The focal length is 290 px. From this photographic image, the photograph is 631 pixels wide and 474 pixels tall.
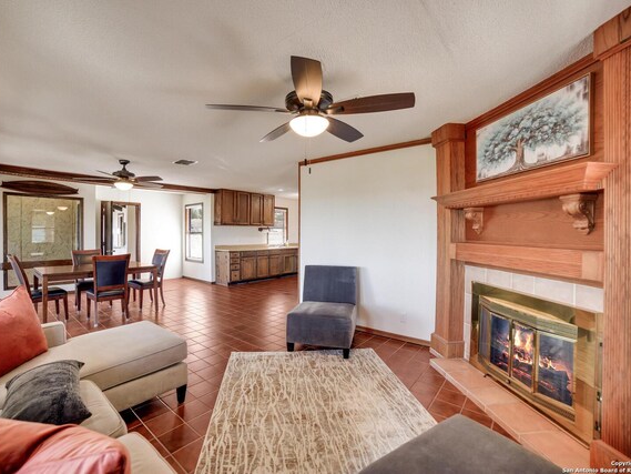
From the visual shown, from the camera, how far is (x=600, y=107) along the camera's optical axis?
174cm

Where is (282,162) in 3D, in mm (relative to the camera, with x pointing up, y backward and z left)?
(1147, -4394, 531)

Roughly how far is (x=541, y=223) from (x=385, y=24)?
1707 millimetres

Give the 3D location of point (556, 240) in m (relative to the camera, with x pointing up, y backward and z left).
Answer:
(-0.02, -2.00, -1.61)

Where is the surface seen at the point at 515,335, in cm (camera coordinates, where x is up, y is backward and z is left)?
(-76, -227, -152)

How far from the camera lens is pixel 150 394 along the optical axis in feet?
6.31

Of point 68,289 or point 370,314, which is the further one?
point 68,289

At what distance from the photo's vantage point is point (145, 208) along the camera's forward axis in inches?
275

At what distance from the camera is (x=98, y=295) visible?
3799 millimetres

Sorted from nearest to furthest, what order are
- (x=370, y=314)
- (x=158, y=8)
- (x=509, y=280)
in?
(x=158, y=8) → (x=509, y=280) → (x=370, y=314)

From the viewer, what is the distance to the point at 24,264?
497 cm

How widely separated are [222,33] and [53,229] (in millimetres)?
6156

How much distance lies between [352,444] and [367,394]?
571 mm

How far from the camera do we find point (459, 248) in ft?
9.23

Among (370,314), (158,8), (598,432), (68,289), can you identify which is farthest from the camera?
(68,289)

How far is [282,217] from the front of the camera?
9129 mm

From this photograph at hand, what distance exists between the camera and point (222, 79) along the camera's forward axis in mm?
1950

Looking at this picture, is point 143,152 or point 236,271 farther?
point 236,271

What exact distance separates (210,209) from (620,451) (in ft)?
23.3

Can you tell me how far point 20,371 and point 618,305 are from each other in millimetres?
3246

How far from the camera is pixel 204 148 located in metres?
3.57

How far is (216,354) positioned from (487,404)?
97.2 inches

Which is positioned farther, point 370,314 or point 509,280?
point 370,314
